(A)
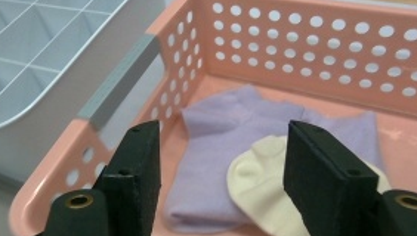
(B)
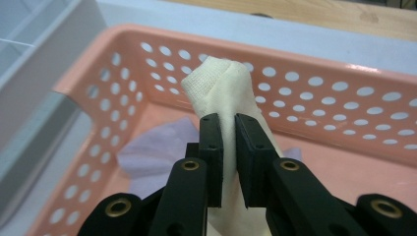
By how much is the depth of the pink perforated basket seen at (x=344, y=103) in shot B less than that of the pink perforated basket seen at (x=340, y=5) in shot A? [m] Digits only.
0.07
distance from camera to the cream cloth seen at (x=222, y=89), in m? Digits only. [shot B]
0.11
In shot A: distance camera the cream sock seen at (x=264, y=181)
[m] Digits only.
0.20
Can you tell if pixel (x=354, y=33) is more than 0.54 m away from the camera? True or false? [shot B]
False
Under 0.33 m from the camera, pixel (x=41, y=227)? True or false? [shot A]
True
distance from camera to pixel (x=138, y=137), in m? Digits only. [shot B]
0.19
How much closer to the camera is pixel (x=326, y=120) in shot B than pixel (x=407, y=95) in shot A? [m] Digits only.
0.08
